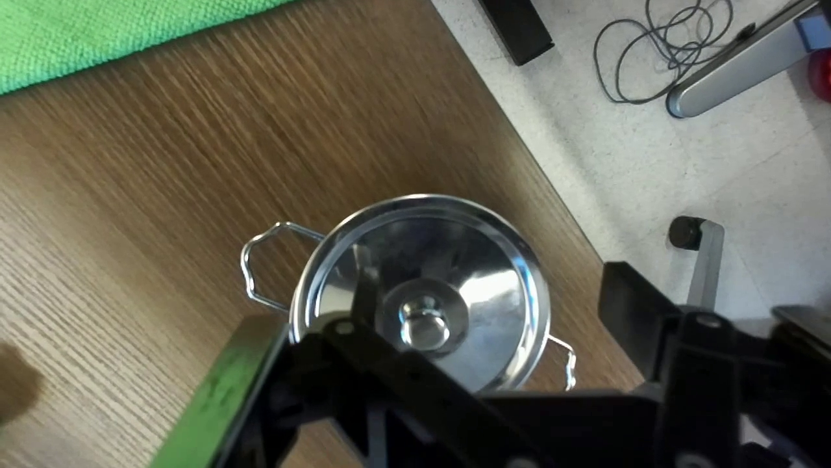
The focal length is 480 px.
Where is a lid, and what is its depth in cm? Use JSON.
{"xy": [445, 255], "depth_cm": 19.3}
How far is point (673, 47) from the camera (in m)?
0.941
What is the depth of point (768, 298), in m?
1.108
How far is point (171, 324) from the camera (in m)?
0.215
